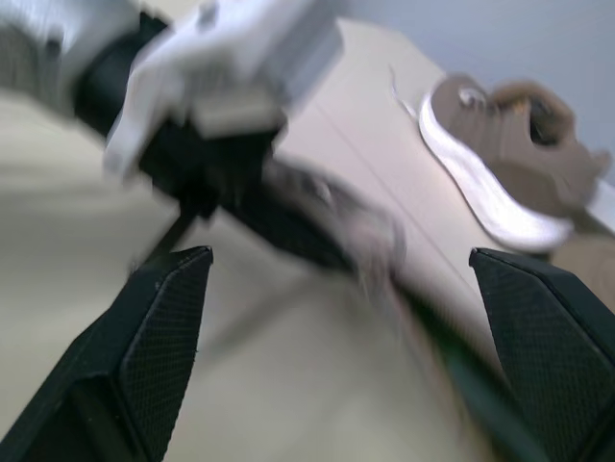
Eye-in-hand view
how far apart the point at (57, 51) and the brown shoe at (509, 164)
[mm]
Looks like 372mm.
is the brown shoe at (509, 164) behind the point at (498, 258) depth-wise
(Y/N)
Y
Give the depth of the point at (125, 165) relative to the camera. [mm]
The depth is 134mm.
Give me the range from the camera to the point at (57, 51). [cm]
Somewhere near 13.0cm.
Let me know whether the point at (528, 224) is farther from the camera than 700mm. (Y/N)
N
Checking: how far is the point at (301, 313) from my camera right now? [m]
The camera is 0.222m from the point at (301, 313).
